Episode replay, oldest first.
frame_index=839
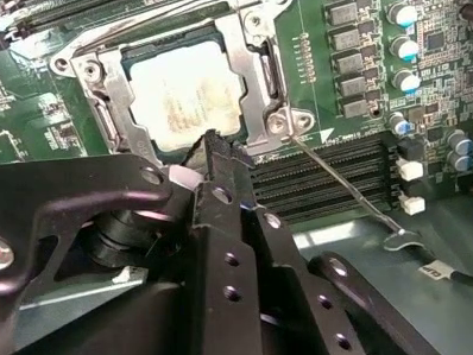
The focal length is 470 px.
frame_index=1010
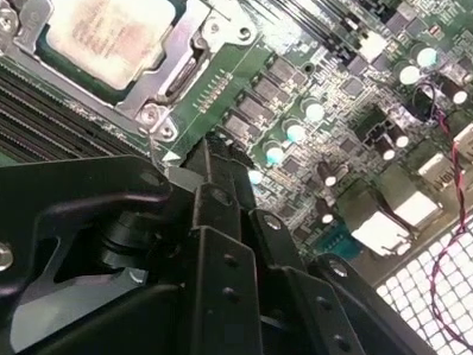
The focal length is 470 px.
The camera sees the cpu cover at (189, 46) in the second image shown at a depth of 19.1 cm.
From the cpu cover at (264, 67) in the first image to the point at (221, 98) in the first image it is 2.2 cm.
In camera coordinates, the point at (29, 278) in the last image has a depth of 6.7 cm.
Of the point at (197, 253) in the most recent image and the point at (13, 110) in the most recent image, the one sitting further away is the point at (13, 110) in the most recent image.
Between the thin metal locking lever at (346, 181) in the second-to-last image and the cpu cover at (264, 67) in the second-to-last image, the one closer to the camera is the cpu cover.
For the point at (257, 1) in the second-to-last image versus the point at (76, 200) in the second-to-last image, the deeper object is the point at (257, 1) in the second-to-last image.
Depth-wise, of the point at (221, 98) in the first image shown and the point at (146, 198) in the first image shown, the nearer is the point at (146, 198) in the first image shown.
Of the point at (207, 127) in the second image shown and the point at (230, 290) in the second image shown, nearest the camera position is the point at (230, 290) in the second image shown.
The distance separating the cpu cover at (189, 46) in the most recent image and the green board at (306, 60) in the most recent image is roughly 5.1 cm.
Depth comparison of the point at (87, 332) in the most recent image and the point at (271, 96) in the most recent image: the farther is the point at (271, 96) in the most recent image.
